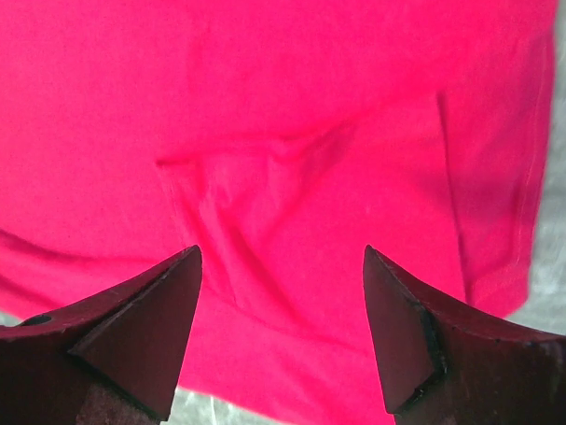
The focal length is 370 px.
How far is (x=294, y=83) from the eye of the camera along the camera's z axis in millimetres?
212

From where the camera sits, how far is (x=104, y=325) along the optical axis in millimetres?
76

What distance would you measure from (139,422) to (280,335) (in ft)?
0.612

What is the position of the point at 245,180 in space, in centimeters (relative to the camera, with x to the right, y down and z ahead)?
(-2.4, -2.1, 24.0)

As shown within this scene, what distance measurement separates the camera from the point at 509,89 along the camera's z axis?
17.8 centimetres

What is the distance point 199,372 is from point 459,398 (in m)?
0.289

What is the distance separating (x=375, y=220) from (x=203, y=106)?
0.130 meters

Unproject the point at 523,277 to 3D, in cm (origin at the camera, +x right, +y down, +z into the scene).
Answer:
(13.8, 3.7, 20.4)

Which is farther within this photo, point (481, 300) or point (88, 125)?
point (88, 125)

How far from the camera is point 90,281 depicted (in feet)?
1.047

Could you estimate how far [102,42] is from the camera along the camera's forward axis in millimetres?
245

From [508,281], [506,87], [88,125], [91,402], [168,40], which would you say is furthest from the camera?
[88,125]

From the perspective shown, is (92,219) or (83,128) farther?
(92,219)

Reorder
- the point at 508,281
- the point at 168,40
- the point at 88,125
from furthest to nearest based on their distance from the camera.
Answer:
the point at 88,125 > the point at 168,40 > the point at 508,281

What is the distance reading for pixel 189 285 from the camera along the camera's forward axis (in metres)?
0.133

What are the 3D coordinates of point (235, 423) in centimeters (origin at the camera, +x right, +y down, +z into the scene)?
(-4.3, 18.9, 32.9)

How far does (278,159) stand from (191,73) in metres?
0.077

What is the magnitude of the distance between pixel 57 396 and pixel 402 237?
0.627 feet

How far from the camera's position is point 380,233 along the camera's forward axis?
223mm

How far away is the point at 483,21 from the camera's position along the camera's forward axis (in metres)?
0.173

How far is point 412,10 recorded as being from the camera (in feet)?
0.594

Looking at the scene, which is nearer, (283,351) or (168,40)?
(168,40)

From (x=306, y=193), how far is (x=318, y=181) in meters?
0.011
